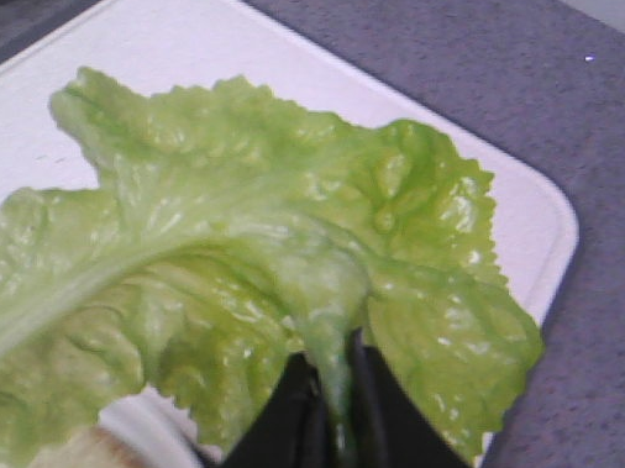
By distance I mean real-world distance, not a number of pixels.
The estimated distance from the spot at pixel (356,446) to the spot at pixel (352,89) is 11.8 inches.
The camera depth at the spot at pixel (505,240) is 12.7 inches.
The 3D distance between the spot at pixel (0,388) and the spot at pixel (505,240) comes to 10.2 inches.
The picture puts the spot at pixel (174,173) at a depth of 5.3 inches.
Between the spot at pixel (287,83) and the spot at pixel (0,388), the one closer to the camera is the spot at pixel (0,388).
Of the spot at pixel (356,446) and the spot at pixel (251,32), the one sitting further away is the spot at pixel (251,32).
